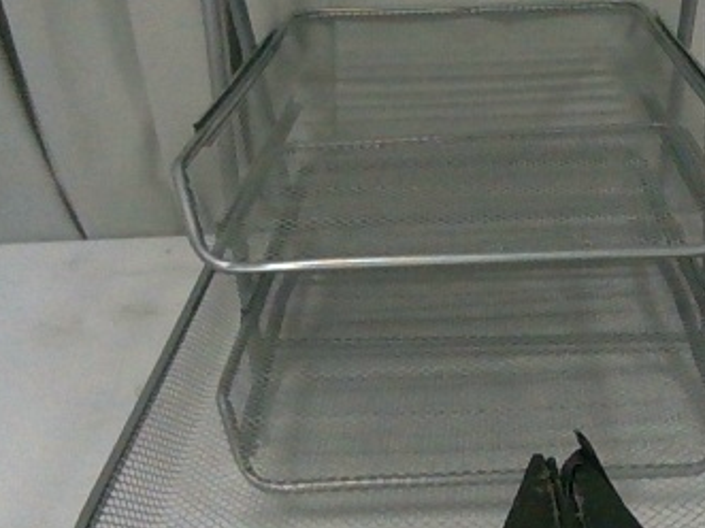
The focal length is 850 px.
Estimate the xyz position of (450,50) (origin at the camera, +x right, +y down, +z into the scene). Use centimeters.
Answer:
(7.7, -16.7, 65.9)

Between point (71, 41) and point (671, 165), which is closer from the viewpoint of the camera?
point (671, 165)

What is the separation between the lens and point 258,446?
1.683ft

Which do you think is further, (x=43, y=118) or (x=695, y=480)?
(x=43, y=118)

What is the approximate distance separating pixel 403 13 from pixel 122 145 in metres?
0.256

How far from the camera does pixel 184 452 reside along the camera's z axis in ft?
1.215

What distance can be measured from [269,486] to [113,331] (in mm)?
235

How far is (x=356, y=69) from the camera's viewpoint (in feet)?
2.204

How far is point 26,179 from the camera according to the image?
73.7 centimetres

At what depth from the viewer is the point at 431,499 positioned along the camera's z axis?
0.457 metres

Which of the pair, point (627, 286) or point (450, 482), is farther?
point (627, 286)

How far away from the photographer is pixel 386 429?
1.681 feet

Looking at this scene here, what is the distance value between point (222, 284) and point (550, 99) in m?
0.335

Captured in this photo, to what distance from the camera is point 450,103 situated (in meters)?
0.682

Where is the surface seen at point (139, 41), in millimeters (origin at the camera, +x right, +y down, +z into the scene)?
(-157, -166, 657)

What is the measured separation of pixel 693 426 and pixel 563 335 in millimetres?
120

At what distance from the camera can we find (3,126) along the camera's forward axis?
71.0cm
